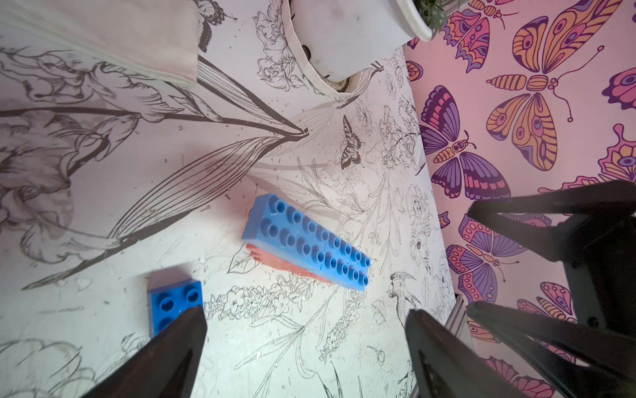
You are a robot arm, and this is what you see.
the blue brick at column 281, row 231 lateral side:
left
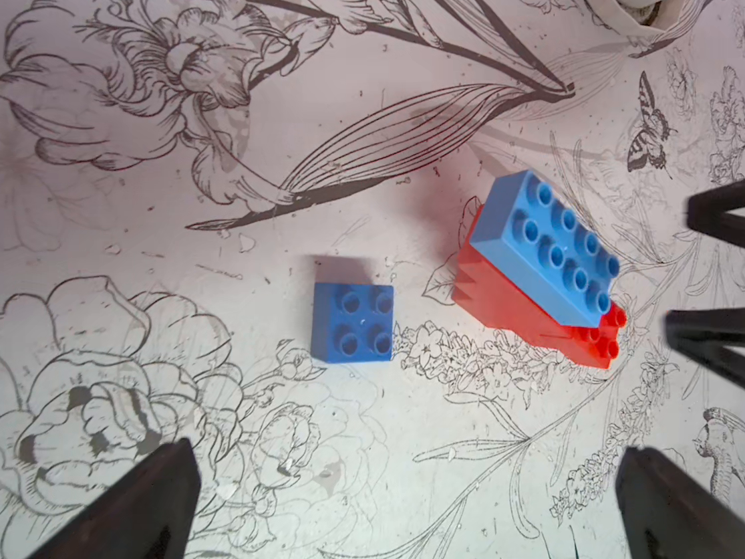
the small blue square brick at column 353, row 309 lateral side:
left
